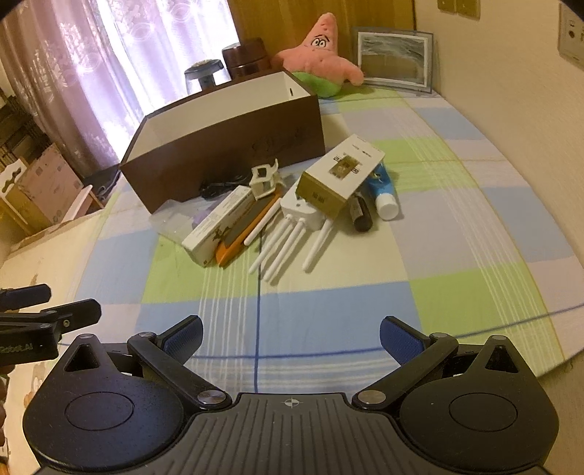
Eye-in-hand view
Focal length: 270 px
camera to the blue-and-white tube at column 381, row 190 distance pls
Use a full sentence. The image puts the blue-and-white tube at column 381, row 190 at a depth of 35.0 cm.
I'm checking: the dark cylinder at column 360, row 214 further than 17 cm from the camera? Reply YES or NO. YES
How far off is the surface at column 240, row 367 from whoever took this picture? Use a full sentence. The estimated depth of the surface at column 240, row 367 from the camera is 26.8 cm.
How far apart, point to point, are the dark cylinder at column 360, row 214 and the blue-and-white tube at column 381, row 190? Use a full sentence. From the dark cylinder at column 360, row 214 to the blue-and-white tube at column 381, row 190 it is 5.7 cm.
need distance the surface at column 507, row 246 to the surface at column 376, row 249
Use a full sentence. distance from the surface at column 507, row 246 to the surface at column 376, row 249 is roughly 18.9 cm
